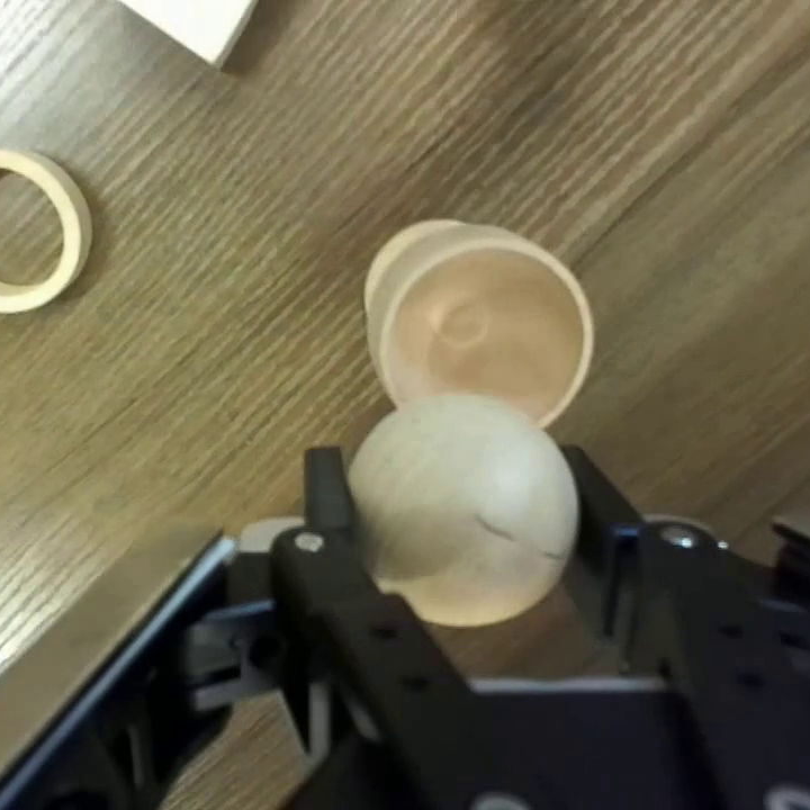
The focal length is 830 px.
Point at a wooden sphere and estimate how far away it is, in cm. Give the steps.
Position in the image: (464, 506)
Edges: (444, 394), (491, 624)
Size in the image = sqrt((491 - 444)^2 + (624 - 394)^2) = 235 px
Physical size: about 4.2 cm
Distance from the camera = focal length * physical size / size in the image = 830 * 4.2 / 235 = 14.8 cm
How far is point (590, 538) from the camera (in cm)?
14.4
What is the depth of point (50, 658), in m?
0.097
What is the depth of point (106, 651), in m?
0.098
